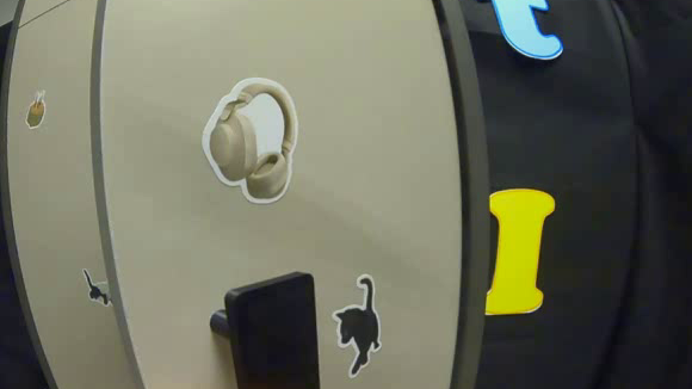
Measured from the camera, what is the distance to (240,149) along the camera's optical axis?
0.411ft

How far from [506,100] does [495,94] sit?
2.3 centimetres

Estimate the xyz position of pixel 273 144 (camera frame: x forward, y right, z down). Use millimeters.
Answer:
(133, -25, -20)

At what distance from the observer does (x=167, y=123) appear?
0.109 m

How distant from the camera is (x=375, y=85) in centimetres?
17.2

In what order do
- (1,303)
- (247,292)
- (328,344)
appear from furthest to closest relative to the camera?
1. (1,303)
2. (328,344)
3. (247,292)

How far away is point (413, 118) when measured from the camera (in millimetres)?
191

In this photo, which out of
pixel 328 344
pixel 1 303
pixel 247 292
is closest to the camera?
pixel 247 292

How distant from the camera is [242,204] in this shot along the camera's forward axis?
12.4 centimetres

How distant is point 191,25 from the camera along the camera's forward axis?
0.379 feet

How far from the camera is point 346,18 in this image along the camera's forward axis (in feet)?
0.529

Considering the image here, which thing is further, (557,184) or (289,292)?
(557,184)

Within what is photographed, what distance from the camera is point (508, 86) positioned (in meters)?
0.646

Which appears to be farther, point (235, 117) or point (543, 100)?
point (543, 100)

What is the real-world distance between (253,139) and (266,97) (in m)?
0.019

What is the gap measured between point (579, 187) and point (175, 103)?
74.4 cm

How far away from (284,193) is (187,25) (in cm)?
7.8

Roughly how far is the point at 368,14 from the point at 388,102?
2.05 inches

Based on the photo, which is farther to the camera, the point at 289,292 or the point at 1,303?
the point at 1,303

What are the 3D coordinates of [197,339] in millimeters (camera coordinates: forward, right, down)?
(106, -47, 52)

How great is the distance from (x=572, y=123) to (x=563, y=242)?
26.1 cm

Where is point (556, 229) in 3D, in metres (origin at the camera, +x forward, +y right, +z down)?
(0.653, 0.406, 0.060)

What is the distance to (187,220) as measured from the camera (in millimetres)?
111
